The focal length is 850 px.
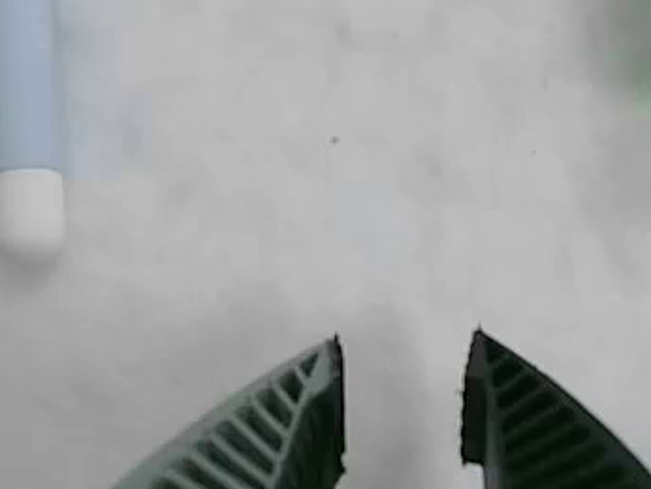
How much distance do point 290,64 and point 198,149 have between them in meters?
0.03

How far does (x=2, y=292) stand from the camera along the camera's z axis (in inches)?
7.50

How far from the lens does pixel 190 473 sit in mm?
106

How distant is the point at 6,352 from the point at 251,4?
9.3 cm

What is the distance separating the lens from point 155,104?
0.19 metres

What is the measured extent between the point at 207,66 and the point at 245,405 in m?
0.10

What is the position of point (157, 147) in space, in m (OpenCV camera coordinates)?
(-0.038, -0.022, 0.193)

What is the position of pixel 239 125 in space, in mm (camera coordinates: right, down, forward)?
(-19, -27, 192)

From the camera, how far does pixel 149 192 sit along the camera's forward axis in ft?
0.63

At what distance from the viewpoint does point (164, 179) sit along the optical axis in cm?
19.2

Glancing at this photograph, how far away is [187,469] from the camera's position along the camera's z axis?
106mm

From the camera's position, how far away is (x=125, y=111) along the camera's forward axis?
0.638ft

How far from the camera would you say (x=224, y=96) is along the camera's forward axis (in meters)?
0.19

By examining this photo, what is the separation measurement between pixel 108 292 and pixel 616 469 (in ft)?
0.40

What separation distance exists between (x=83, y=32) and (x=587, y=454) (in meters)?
0.15

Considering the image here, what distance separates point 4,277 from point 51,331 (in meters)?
0.02

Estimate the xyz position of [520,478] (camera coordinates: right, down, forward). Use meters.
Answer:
(0.023, 0.028, 0.101)

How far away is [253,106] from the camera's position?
0.633ft
